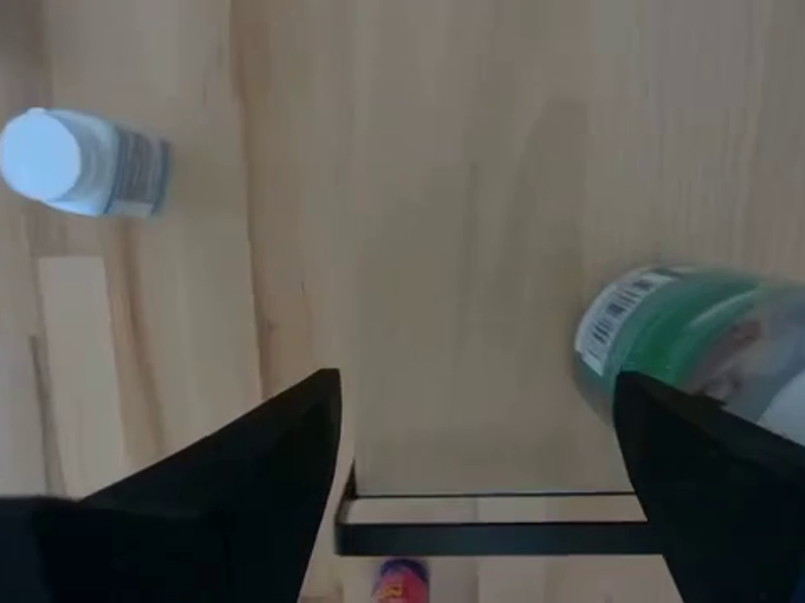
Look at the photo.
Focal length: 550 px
(1) How far must I push the gripper forward so the fingertips line up with the white-capped bottle at pixel (83,164) in millimeters?
Solution: 160 mm
(2) Please estimate the fingertips' distance from the white cap at pixel (37,148). (in millimeters)
Solution: 253 mm
(3) In the gripper frame, how far must I translate up or down so I'm aligned with the white-capped bottle at pixel (83,164) in millimeters?
Solution: 32 mm up
(4) So is the white-capped bottle at pixel (83,164) left of the fingers, or right of them?
Solution: Left
